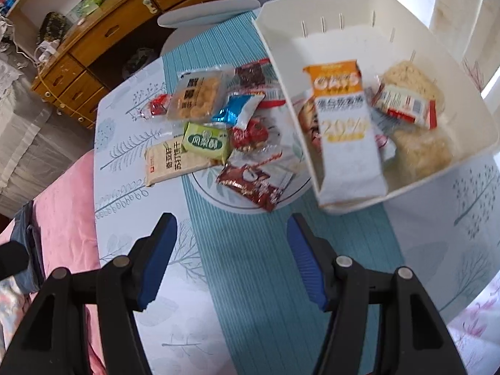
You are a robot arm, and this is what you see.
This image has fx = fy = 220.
Does the green packet stretch wider than 20 mm? (yes/no)
Yes
How long would the green packet be if I held it up to a ruler? Measure in mm.
62 mm
Say the depth of the green packet. Measure in mm.
293 mm
Distance of the orange-topped bag at (351, 164) from the lens? Measure in mm.
146 mm
